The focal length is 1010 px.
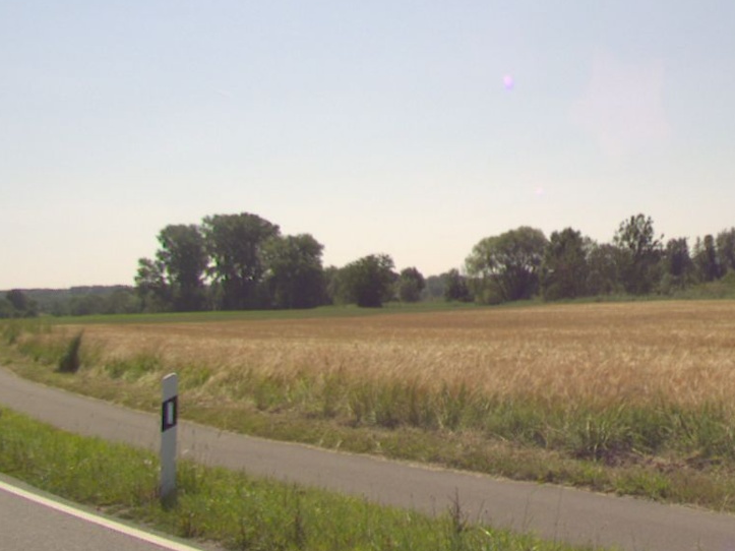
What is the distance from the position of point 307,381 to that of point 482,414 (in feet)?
17.9

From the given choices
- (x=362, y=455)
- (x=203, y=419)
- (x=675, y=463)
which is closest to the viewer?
(x=675, y=463)

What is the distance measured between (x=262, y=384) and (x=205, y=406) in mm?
1951

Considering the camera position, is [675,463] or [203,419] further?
[203,419]

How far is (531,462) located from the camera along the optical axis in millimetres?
10813

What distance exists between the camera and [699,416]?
10586 millimetres

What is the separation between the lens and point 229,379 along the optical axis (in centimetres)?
2043

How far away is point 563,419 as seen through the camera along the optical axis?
1242cm

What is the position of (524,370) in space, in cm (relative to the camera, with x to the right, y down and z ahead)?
(263, 156, 1686)

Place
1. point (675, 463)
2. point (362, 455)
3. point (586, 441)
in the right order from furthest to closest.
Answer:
point (362, 455) > point (586, 441) > point (675, 463)

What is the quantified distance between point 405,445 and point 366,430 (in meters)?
1.61

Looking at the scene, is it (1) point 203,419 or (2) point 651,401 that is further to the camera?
(1) point 203,419

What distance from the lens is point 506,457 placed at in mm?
11232

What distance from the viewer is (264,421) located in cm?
1585

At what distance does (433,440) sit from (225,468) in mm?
2433

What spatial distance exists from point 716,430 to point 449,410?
469 cm

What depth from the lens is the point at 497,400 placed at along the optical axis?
13.5m

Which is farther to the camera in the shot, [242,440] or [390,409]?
[242,440]

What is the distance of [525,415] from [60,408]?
40.1 ft

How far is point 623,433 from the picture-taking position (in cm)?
1062

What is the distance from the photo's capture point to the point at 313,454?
43.7 ft

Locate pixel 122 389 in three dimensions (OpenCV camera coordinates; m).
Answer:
(-5.37, 2.53, 24.38)

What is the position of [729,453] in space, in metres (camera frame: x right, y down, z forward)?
(3.61, 1.75, 9.68)
